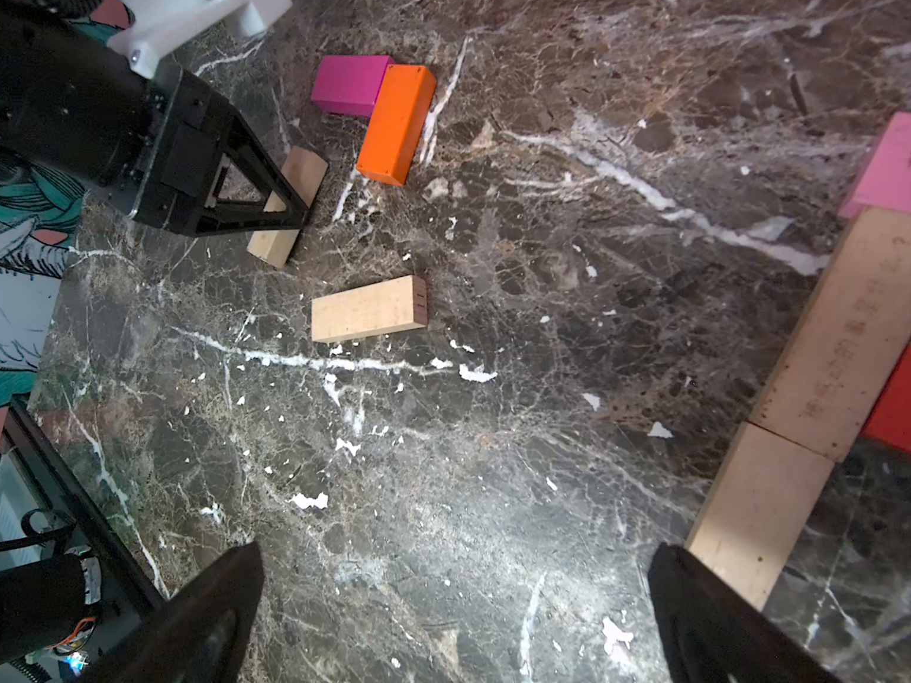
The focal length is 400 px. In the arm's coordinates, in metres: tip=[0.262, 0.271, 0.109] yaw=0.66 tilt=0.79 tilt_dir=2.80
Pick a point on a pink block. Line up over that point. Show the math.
Pink block: pixel (348, 80)
Where the gripper would land: (557, 496)
Offset right in the picture ≈ -0.117 m
Offset up in the picture ≈ 0.226 m
Picture right, in the arm's axes = (cos(yaw), sin(yaw)) = (cos(0.66), sin(0.66)) = (0.790, 0.613)
Picture up, in the arm's axes = (-sin(yaw), cos(yaw)) = (-0.613, 0.790)
Move = offset right × picture right + offset up × picture up = -0.117 × (0.790, 0.613) + 0.226 × (-0.613, 0.790) = (-0.231, 0.107) m
New position = tip + move = (0.262, 0.271) + (-0.231, 0.107) = (0.031, 0.378) m
Length of the move = √((-0.231)² + 0.107²) = 0.255 m
Lined up to begin with (within 0.02 m)? 0.255 ≥ 0.02, so no
